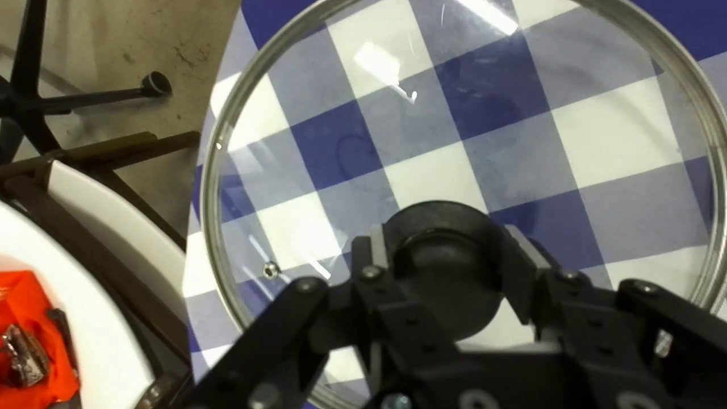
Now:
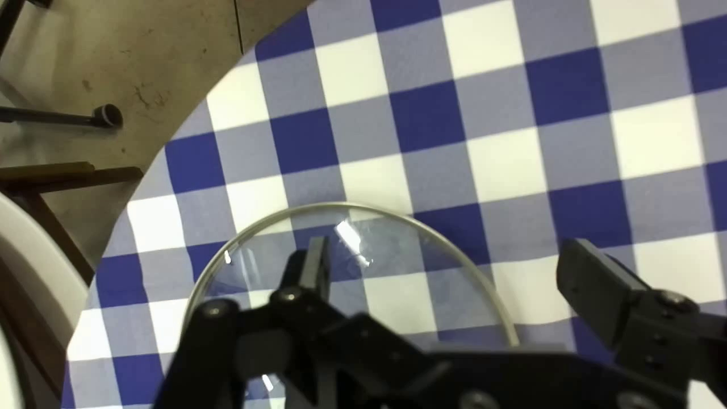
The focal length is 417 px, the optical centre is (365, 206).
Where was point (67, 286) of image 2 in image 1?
[163, 252]
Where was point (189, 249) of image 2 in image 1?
[293, 132]
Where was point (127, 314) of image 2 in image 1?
[235, 233]
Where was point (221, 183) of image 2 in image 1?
[317, 30]
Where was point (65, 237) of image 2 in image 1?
[146, 206]
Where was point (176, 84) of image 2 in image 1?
[213, 34]
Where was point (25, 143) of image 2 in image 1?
[87, 131]
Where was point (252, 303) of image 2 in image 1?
[388, 184]
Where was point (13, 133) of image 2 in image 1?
[74, 124]
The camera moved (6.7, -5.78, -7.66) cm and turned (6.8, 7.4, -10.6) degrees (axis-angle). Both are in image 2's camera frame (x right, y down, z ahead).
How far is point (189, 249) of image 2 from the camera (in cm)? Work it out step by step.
In image 1: (293, 132)
Lens distortion: small
With the camera's turn undone = (293, 132) rotated by (-6.8, -7.4, 10.6) degrees = (249, 164)
Parallax in y = 164 - 249 = -85 px
Pixels from centre = 164 - 206 = -42 px
Depth = (focal length * move down - pixels from centre * move ahead) / parallax = (417 * (-5.78) - (-42) * (-7.66)) / (-85) = (-2410.26 - 321.72) / (-85) = -2731.98 / (-85) = 32.1 cm
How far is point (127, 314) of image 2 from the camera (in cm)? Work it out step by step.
In image 1: (235, 233)
Lens distortion: small
With the camera's turn undone = (235, 233) rotated by (-6.8, -7.4, 10.6) degrees = (164, 254)
Parallax in y = 254 - 314 = -60 px
Pixels from centre = 254 - 206 = 48 px
Depth = (focal length * move down - pixels from centre * move ahead) / parallax = (417 * (-5.78) - 48 * (-7.66)) / (-60) = (-2410.26 - (-367.68)) / (-60) = -2042.58 / (-60) = 34.0 cm
